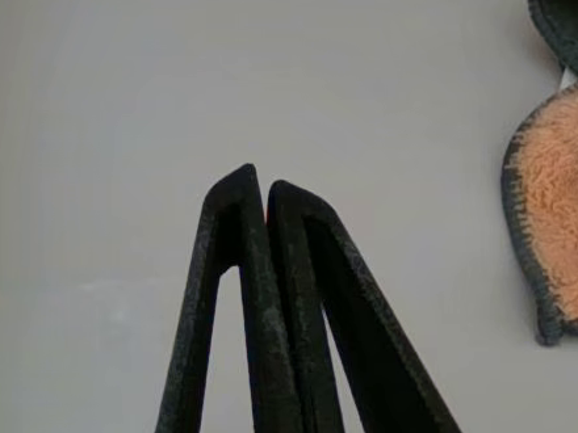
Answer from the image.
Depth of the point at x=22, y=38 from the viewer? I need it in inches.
11.3
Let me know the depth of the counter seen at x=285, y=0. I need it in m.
0.295
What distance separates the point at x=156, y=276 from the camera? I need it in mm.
229
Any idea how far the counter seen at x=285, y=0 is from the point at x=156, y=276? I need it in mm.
117
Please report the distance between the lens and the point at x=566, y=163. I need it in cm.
23.7
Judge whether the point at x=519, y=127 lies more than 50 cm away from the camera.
no
